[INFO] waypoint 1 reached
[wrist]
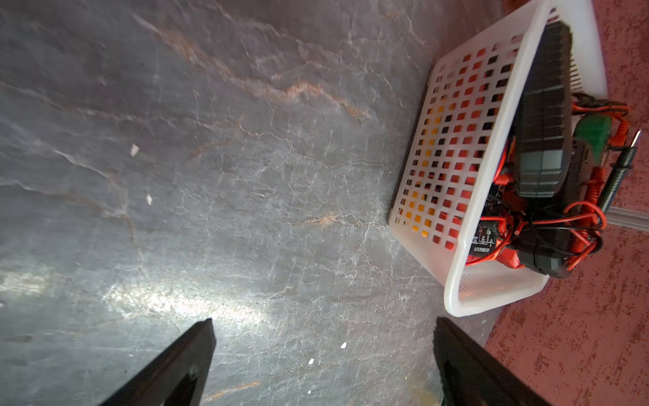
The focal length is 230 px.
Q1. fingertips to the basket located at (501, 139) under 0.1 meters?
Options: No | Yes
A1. No

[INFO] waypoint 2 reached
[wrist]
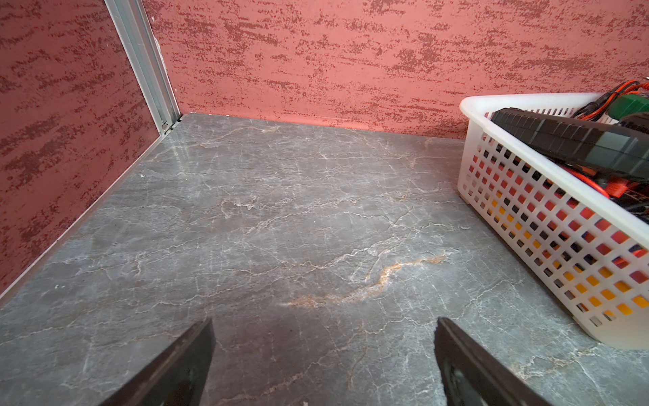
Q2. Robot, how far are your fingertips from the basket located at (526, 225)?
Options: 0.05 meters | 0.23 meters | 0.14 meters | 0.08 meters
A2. 0.23 meters

